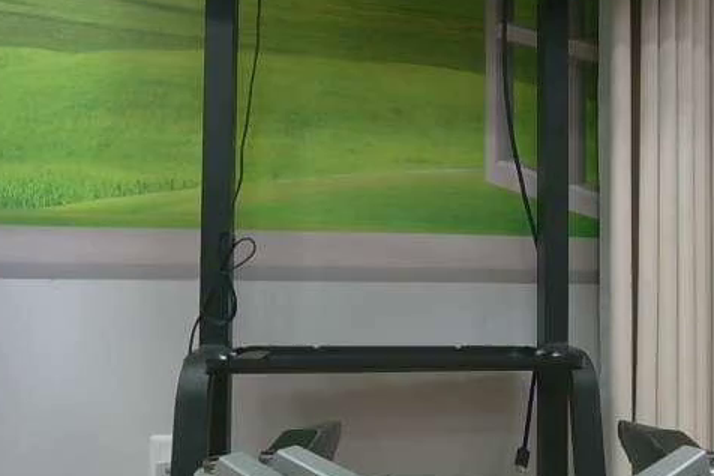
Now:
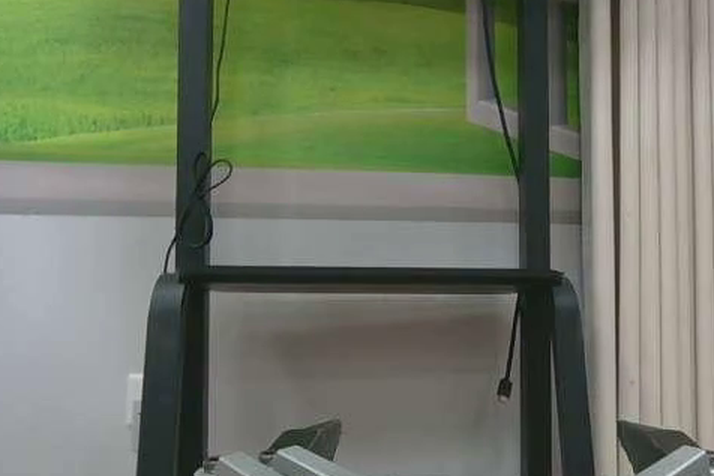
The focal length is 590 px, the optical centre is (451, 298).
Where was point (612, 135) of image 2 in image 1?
[632, 203]
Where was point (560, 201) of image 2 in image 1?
[578, 262]
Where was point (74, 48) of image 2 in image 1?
[99, 114]
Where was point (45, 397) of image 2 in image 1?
[71, 458]
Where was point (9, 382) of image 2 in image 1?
[37, 443]
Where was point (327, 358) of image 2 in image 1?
[347, 418]
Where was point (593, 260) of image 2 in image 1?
[611, 328]
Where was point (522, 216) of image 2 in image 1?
[540, 280]
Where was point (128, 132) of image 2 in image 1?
[151, 197]
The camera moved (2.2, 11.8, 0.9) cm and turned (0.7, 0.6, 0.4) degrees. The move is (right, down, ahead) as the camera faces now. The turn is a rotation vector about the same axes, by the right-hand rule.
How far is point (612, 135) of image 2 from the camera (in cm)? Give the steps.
In image 1: (632, 203)
Lens distortion: small
Corrected for the turn = (632, 203) rotated by (-0.7, -0.6, -0.4) degrees = (624, 209)
Disparity in y = 209 − 135 = 74 px
Pixels from centre = 209 − 298 = -89 px
Depth = (focal length × move down − pixels from centre × move ahead) / disparity = (590 × 11.8 − (-89) × 0.9) / 74 = (6962 − (-80.1)) / 74 = 7042.1 / 74 = 95.2 cm
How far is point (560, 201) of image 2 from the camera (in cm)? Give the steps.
In image 1: (578, 262)
Lens distortion: small
Corrected for the turn = (578, 262) rotated by (-0.7, -0.6, -0.4) degrees = (571, 268)
Disparity in y = 268 − 201 = 67 px
Pixels from centre = 268 − 298 = -30 px
Depth = (focal length × move down − pixels from centre × move ahead) / disparity = (590 × 11.8 − (-30) × 0.9) / 67 = (6962 − (-27)) / 67 = 6989 / 67 = 104.3 cm
